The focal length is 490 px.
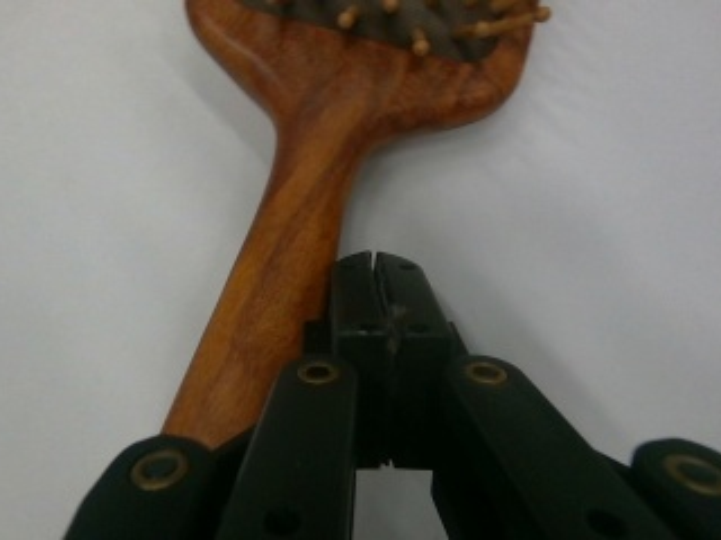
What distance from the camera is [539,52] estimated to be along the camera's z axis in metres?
0.14

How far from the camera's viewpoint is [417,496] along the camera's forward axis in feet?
0.34

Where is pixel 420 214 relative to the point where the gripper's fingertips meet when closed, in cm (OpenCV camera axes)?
(1.4, -2.0, 0.8)

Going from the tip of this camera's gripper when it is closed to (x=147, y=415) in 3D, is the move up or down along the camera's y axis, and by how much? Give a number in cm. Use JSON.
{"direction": "down", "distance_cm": 2.4}

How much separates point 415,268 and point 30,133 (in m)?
0.10

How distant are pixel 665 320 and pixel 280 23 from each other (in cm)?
11.6

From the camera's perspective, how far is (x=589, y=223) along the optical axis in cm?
12.7

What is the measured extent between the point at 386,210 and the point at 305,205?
0.03 m

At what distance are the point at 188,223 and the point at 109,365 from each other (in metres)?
0.04

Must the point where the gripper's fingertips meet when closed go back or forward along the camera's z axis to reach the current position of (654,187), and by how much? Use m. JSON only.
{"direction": "forward", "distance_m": 0.020}

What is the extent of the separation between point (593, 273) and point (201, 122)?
103 millimetres

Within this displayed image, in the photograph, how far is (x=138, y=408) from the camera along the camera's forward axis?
100 millimetres

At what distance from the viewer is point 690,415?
0.392 feet

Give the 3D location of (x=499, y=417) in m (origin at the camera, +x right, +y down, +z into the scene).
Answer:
(0.017, 0.018, 0.062)

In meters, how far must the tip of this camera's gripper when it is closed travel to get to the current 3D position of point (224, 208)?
0.04

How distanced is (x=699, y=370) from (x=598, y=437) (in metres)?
0.03

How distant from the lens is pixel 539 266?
0.401 feet

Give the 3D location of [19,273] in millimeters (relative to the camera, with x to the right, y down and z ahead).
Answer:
(-75, 1, 102)

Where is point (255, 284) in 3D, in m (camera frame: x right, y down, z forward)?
(-0.021, 0.003, 0.096)

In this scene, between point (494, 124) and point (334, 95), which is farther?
point (494, 124)

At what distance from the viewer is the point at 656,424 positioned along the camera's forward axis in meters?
0.12

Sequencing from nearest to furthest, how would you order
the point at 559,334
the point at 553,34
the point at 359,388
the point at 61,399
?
the point at 359,388 → the point at 61,399 → the point at 559,334 → the point at 553,34

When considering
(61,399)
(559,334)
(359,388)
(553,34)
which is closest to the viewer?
(359,388)

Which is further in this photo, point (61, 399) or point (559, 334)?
point (559, 334)

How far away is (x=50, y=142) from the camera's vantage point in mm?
110

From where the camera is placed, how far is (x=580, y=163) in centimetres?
13.1

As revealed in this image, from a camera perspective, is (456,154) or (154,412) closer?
(154,412)
